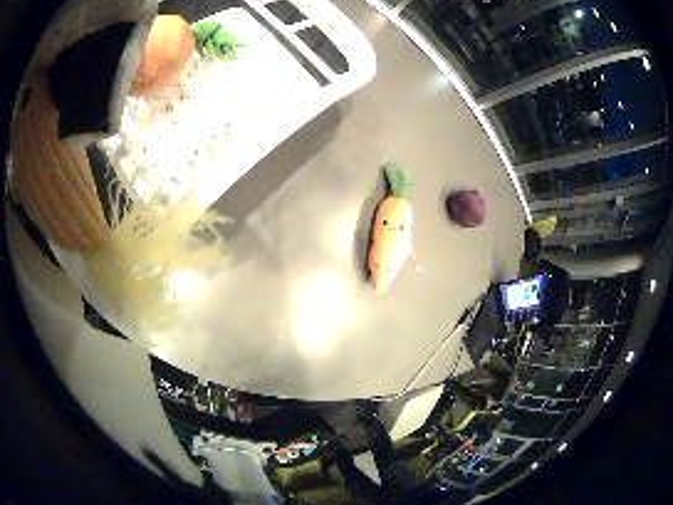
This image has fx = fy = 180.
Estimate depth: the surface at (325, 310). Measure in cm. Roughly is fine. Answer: 31 cm.
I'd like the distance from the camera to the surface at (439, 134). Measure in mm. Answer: 380 mm.
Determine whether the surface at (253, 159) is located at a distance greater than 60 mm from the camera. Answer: Yes.
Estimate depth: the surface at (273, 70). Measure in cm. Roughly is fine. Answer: 17 cm.
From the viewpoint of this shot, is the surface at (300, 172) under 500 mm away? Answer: Yes.
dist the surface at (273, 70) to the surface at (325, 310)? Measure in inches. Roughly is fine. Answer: 15 in.
